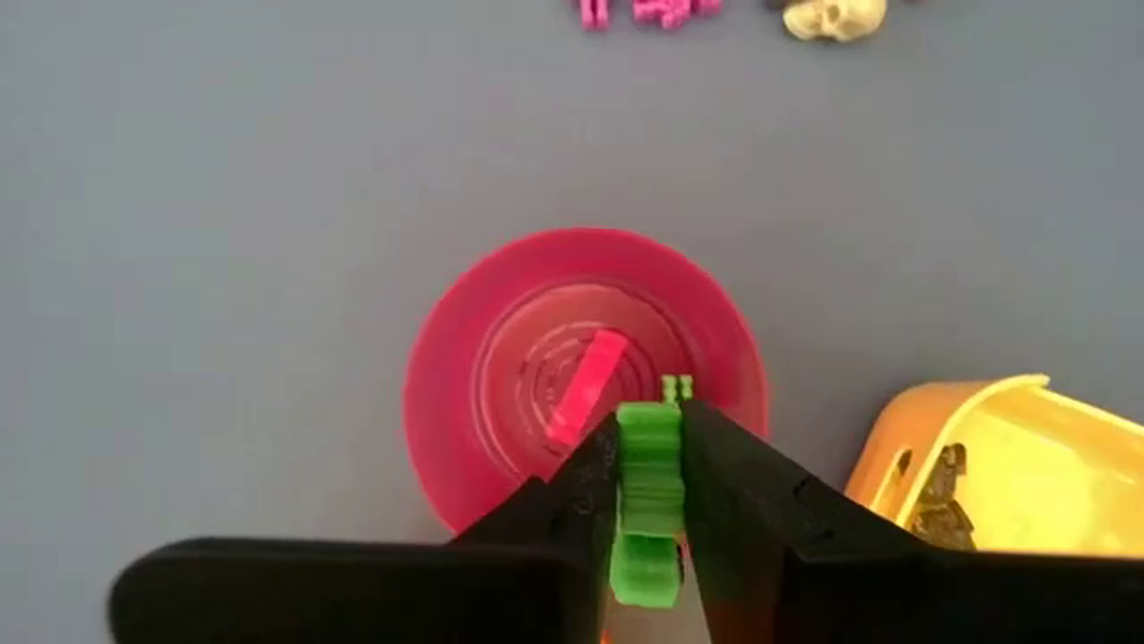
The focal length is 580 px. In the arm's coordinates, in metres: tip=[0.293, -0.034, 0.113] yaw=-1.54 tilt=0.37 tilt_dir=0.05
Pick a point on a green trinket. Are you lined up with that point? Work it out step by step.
Green trinket: at (647, 498)
Where the gripper would land: (630, 429)
Gap right in the picture ≈ 0.002 m
Gap up in the picture ≈ -0.010 m
Picture right, in the arm's axes = (cos(yaw), sin(yaw)) = (cos(-1.54), sin(-1.54)) = (0.031, -1.000)
Picture up, in the arm's axes = (-sin(yaw), cos(yaw)) = (1.000, 0.031)
Move = gap right × picture right + gap up × picture up = 0.002 × (0.031, -1.000) + (-0.010) × (1.000, 0.031) = (-0.010, -0.002) m
Target = tip + move = (0.293, -0.034) + (-0.010, -0.002) = (0.283, -0.036) m
Length of the move = √((-0.010)² + (-0.002)²) = 0.010 m
Lined up (within 0.02 m)? 0.010 < 0.02, so yes
